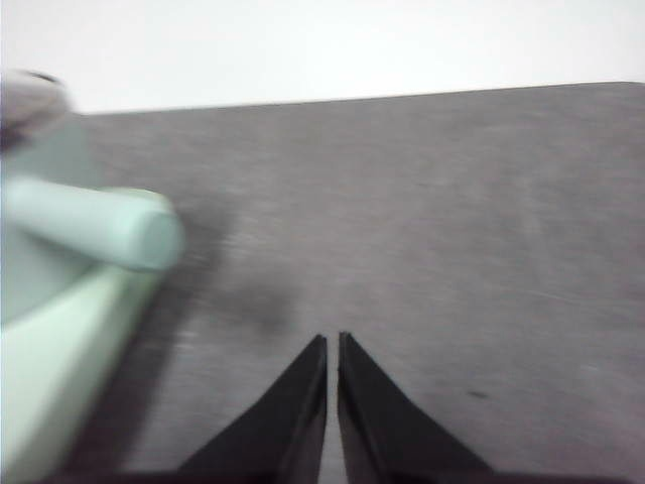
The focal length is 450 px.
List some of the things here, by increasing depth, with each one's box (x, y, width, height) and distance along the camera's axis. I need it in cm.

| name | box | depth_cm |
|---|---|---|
| light green plastic object | [4, 176, 178, 94] | 18.6 |
| light green plastic object | [1, 264, 162, 220] | 21.3 |

